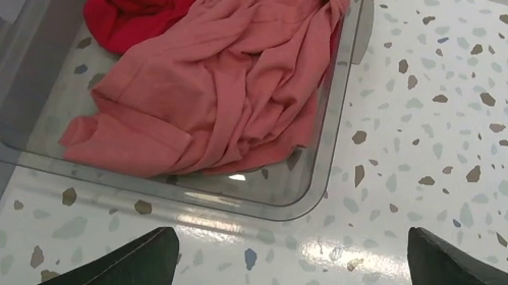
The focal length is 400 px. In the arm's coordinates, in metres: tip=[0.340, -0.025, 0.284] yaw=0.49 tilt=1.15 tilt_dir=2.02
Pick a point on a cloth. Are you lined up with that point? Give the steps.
Cloth: pixel (212, 95)
Going straight down, the gripper lands at: (277, 274)
Error right in the picture ≈ -0.067 m
Error up in the picture ≈ 0.159 m
Picture right, in the arm's axes = (cos(yaw), sin(yaw)) = (cos(0.49), sin(0.49)) = (0.882, 0.471)
Picture up, in the arm's axes = (-sin(yaw), cos(yaw)) = (-0.471, 0.882)
Move = error right * picture right + error up * picture up = -0.067 * (0.882, 0.471) + 0.159 * (-0.471, 0.882) = (-0.134, 0.109) m
New position = tip + move = (0.340, -0.025) + (-0.134, 0.109) = (0.206, 0.084) m
Distance to move = sqrt((-0.134)^2 + 0.109^2) = 0.173 m
Lined up (within 0.02 m)? 0.173 >= 0.02, so no
